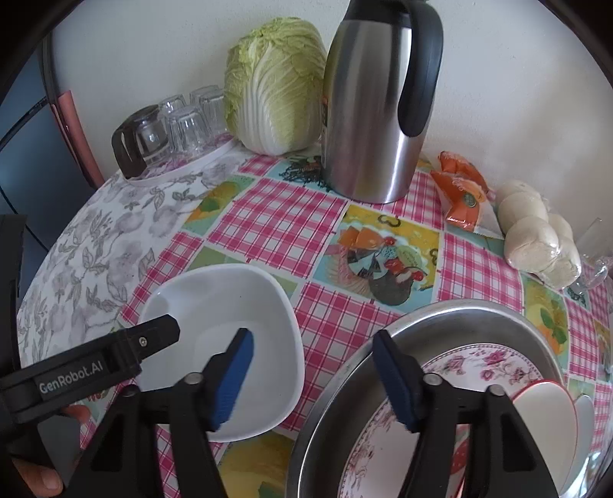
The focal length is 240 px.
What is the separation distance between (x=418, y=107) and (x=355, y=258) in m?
0.15

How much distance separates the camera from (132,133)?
0.26 metres

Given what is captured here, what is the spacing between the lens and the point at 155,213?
0.27 m

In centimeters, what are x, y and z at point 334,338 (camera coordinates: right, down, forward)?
(1.9, 5.5, 18.5)

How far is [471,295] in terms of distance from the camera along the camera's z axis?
201 mm

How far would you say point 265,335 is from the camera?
18.5 cm

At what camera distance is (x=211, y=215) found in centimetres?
25.9

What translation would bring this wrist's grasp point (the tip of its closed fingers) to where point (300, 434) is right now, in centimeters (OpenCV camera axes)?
(-0.6, 4.8, -2.9)

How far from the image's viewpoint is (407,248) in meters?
0.23

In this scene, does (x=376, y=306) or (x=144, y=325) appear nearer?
(x=144, y=325)

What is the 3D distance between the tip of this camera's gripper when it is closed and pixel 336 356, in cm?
6.1

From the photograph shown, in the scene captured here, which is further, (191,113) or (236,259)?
(191,113)

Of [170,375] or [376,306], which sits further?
[376,306]

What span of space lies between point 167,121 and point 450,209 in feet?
1.39

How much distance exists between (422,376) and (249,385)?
136mm

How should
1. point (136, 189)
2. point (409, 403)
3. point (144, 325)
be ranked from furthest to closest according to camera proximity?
point (136, 189), point (144, 325), point (409, 403)

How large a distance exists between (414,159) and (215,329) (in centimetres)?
27.7

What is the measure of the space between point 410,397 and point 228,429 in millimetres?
97

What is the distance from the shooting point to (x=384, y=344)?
9.9cm

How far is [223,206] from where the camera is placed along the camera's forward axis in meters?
0.27

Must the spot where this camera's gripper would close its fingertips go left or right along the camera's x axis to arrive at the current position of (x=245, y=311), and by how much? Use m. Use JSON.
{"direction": "left", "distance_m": 0.053}

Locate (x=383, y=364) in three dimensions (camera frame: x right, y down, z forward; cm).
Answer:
(3.3, 4.2, 9.6)

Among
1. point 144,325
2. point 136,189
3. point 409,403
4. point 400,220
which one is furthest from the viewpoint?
point 136,189

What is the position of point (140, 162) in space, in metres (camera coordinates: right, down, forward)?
(-0.303, -0.191, 0.305)

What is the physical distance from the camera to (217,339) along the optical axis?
18.2 centimetres

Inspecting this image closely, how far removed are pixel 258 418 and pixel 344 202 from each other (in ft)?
0.80

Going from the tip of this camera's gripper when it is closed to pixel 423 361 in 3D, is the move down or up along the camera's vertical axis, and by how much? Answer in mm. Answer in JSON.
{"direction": "down", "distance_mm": 19}
